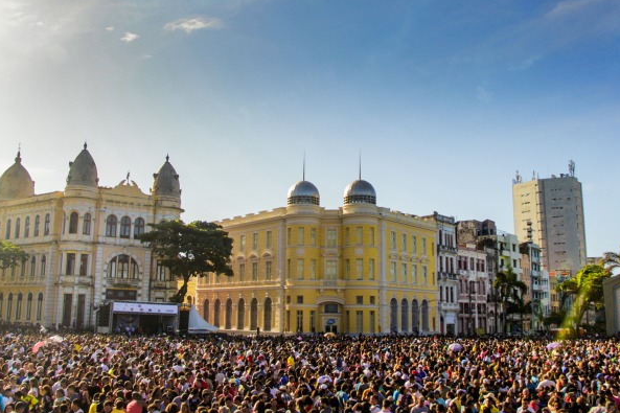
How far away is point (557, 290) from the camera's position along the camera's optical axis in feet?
257

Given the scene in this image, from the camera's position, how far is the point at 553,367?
2043cm

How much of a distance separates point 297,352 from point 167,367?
26.0 ft

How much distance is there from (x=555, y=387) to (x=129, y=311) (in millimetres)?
37681

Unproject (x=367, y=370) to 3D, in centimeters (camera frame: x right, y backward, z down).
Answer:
(176, -1885, 502)

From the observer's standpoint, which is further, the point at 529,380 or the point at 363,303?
the point at 363,303

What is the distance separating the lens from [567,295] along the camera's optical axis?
72.0m

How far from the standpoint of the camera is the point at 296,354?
2543cm

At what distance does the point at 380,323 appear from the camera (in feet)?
199

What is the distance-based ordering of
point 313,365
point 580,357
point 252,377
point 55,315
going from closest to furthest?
point 252,377, point 313,365, point 580,357, point 55,315

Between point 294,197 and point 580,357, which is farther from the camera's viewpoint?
point 294,197

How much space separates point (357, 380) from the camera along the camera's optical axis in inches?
679

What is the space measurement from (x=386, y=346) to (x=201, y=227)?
96.8ft

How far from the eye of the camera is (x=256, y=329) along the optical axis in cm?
6431

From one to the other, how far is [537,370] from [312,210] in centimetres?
4248

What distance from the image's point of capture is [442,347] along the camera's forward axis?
31.5 meters

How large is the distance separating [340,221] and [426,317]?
596 inches

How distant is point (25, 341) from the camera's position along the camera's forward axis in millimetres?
30064

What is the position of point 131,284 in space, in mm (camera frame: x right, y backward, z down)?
(-17769, -61211, 7798)

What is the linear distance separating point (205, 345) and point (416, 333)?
106ft

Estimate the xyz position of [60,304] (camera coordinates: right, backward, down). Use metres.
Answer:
(-23.48, -57.85, 9.24)

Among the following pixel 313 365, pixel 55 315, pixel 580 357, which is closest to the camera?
pixel 313 365

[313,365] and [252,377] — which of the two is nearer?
[252,377]
